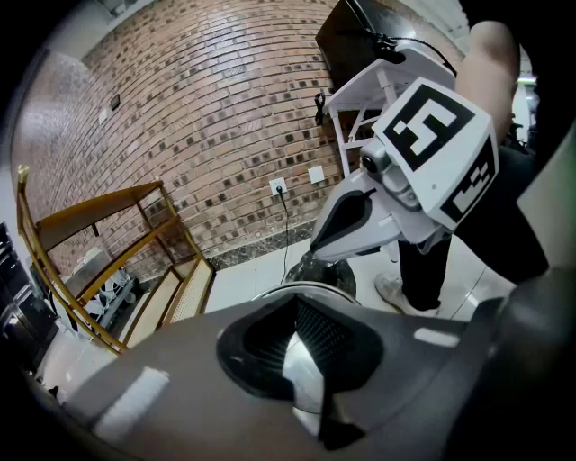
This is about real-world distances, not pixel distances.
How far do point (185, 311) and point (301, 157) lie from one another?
38.54 inches

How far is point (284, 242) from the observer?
0.904m

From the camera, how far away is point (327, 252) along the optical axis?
14.7 cm

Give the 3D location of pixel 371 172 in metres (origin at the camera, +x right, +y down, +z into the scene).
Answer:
(0.072, -0.051, 0.108)

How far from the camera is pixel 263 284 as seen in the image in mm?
668

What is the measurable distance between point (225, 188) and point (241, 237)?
31.7cm

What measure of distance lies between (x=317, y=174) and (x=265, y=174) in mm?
304

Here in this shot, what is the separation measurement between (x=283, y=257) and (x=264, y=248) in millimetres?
156

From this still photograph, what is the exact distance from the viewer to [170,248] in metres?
0.760

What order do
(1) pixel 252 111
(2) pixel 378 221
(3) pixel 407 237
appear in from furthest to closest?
(1) pixel 252 111, (2) pixel 378 221, (3) pixel 407 237

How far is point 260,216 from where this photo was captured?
81.7 cm

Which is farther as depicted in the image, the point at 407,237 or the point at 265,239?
the point at 265,239

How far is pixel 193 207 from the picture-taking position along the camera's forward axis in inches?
27.83

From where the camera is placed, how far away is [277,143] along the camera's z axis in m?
0.677

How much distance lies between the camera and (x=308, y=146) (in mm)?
712

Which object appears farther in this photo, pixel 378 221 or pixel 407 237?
pixel 378 221

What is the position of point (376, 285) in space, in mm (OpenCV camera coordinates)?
(322, 219, 444)

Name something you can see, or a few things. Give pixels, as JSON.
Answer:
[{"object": "bag", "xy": [328, 269]}]
